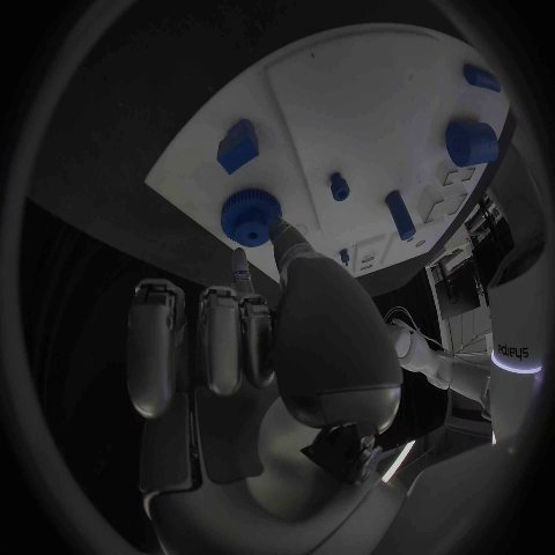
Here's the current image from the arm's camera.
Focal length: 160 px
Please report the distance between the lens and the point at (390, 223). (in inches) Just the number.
7.1

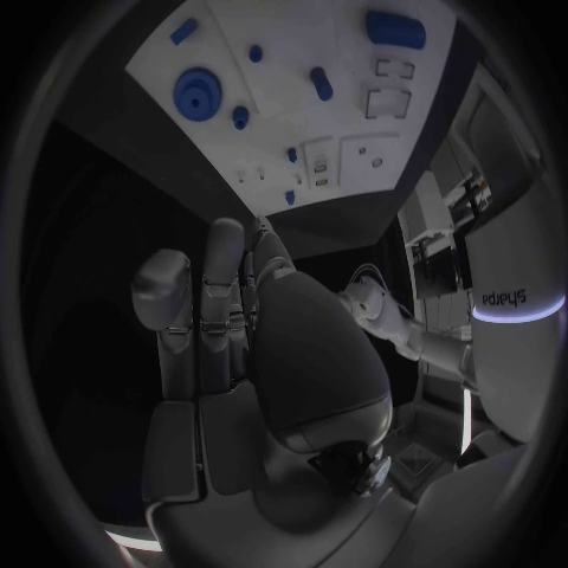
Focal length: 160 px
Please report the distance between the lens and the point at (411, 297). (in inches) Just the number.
45.0

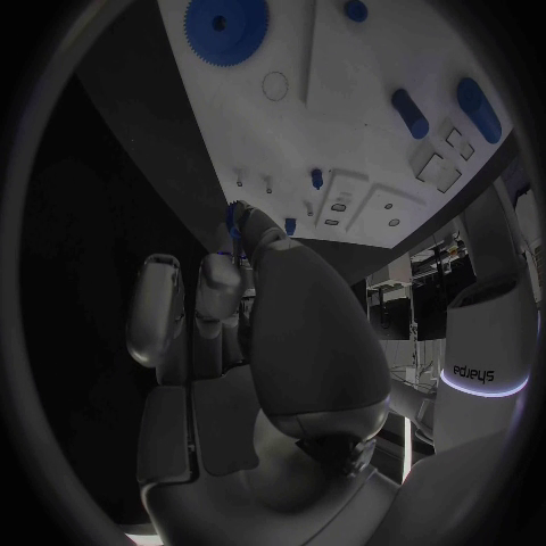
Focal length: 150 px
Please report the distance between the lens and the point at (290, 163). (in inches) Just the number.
6.7

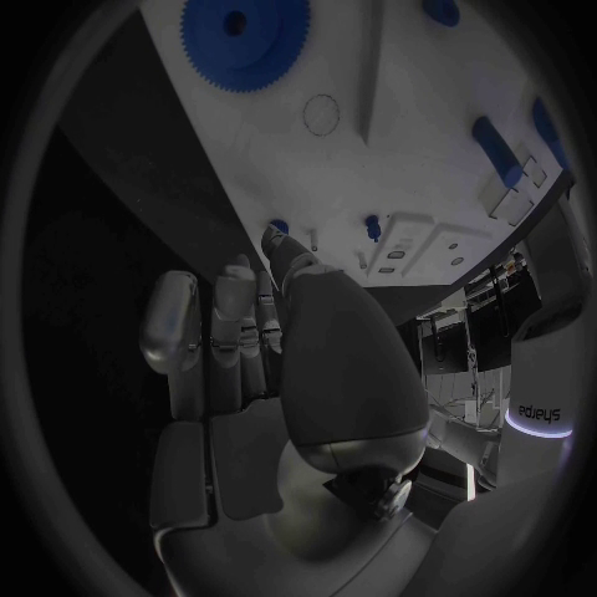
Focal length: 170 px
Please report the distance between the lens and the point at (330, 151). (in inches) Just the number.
4.0

